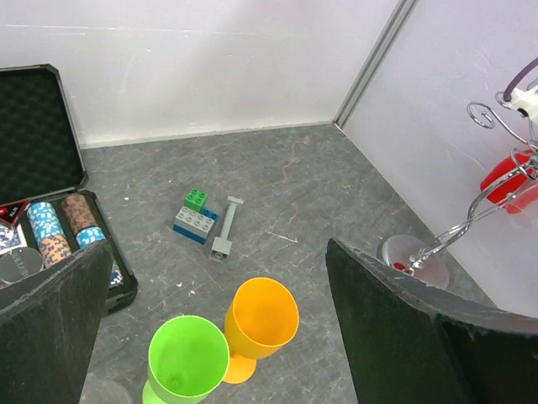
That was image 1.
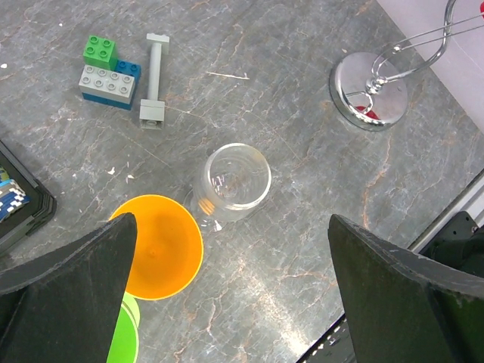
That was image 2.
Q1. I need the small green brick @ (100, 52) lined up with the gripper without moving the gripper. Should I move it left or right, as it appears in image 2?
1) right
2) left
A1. 1)

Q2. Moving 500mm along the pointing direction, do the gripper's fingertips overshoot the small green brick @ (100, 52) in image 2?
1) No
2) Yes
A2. 2)

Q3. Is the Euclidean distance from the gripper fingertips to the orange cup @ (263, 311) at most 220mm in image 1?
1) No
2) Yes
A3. 1)

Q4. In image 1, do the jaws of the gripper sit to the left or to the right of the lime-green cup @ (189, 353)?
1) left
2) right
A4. 2)

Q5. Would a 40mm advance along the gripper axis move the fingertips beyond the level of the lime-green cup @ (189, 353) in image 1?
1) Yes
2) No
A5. 2)

